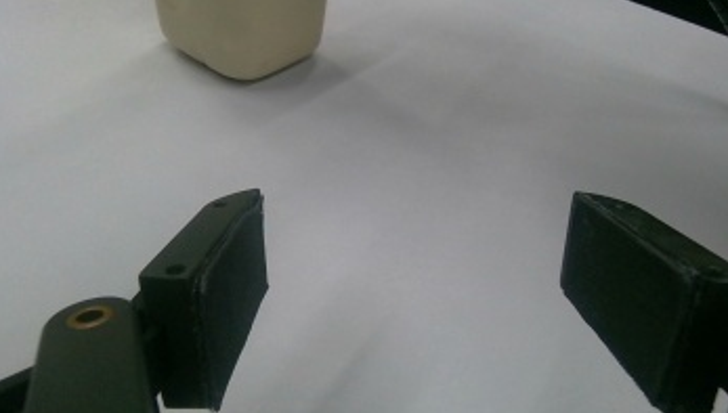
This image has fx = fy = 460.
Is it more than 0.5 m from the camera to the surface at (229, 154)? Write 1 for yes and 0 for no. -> 0
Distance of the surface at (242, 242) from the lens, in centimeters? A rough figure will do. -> about 9 cm
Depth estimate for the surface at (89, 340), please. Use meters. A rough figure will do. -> about 0.06 m
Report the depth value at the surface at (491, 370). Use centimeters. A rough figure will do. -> about 17 cm
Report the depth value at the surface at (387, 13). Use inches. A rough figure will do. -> about 15 in
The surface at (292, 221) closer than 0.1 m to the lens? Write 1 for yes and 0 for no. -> 0
